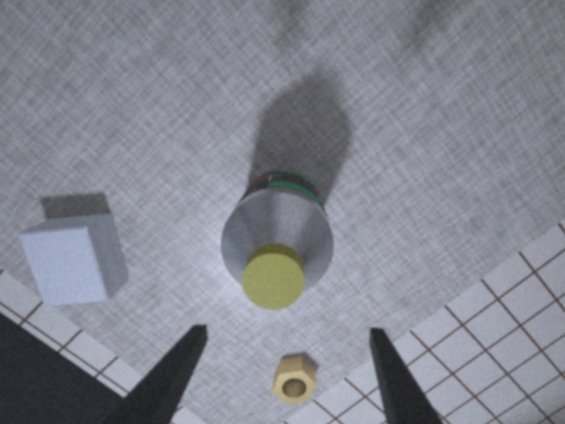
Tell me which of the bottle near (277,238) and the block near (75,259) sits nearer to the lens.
the bottle

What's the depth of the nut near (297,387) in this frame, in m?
0.335 meters

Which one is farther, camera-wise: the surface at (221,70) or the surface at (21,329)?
the surface at (21,329)

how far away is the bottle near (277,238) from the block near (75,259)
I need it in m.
0.190 meters

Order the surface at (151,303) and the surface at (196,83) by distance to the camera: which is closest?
the surface at (196,83)

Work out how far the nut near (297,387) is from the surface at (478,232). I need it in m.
0.238 meters

